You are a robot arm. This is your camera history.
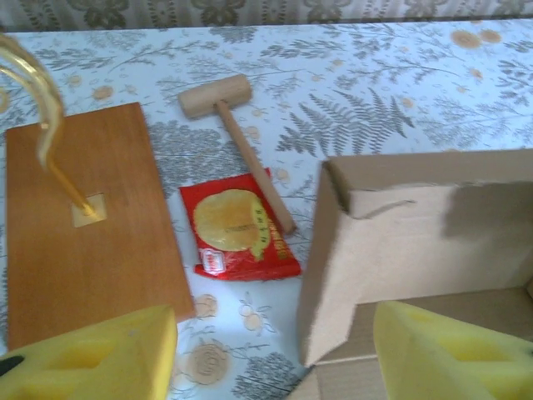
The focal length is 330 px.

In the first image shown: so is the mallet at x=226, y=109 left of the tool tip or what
yes
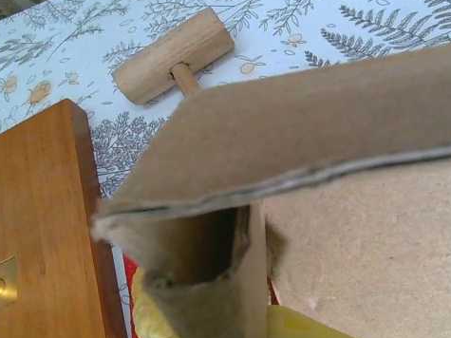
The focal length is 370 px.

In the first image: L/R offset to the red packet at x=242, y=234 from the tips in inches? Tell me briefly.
Maybe 1 inch left.
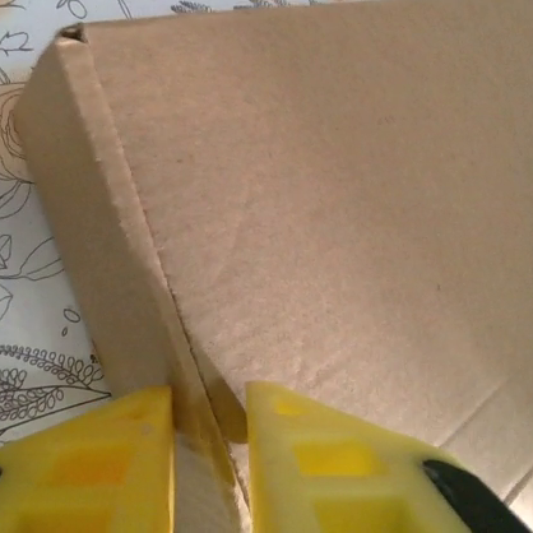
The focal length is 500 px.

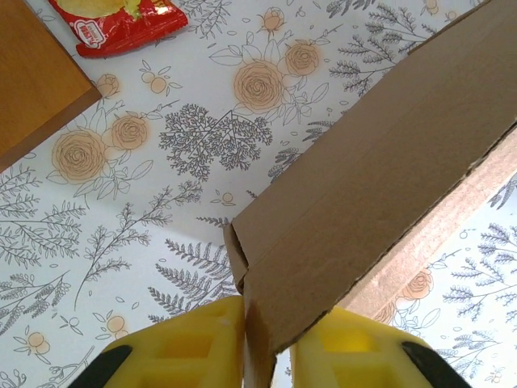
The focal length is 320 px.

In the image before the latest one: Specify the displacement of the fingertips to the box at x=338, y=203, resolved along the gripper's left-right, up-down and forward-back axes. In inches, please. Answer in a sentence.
Head 1 inch right, 1 inch up and 2 inches forward.
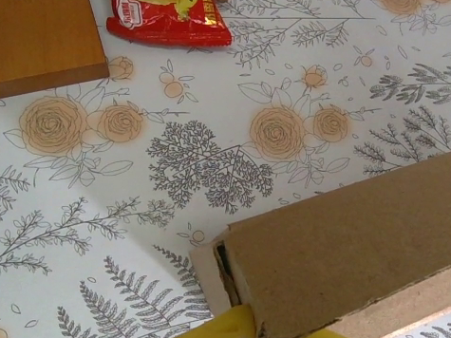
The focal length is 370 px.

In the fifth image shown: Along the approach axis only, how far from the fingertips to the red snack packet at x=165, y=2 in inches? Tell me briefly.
Around 8 inches forward.
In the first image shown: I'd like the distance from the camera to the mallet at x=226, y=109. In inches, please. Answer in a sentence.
Its depth is about 13 inches.
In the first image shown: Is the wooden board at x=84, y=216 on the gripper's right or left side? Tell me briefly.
Hmm, left.
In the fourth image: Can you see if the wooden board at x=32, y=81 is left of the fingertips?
yes
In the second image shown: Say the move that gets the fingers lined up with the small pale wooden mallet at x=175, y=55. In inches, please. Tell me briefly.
About 2 inches left and 2 inches up.
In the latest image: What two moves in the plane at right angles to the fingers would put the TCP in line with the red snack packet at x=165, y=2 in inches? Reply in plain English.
Needs 2 inches left and 3 inches up to point at the red snack packet at x=165, y=2.
